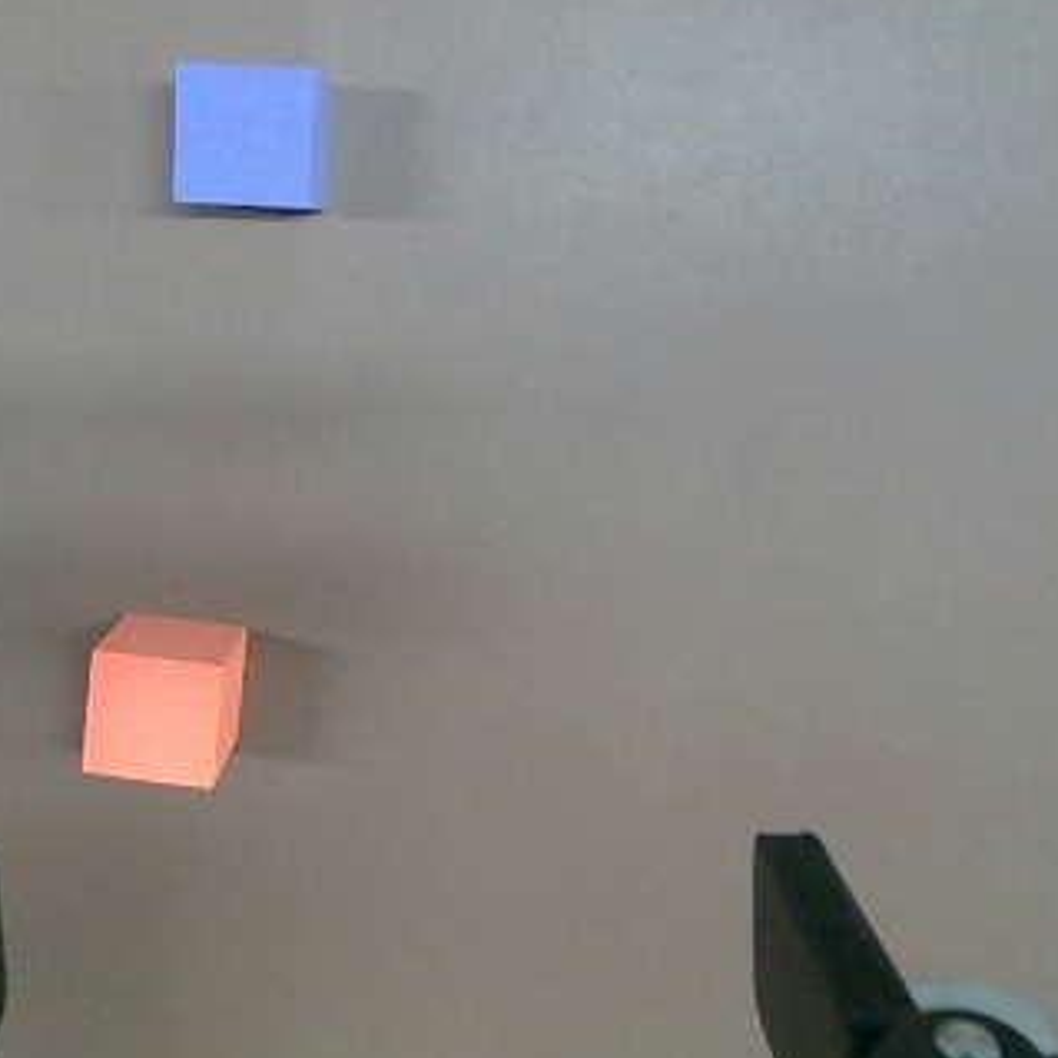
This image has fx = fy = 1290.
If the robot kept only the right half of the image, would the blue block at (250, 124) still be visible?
no
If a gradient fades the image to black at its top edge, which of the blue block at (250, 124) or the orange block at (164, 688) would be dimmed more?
the blue block
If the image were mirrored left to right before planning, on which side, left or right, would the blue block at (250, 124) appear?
right
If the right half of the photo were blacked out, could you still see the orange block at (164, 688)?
yes
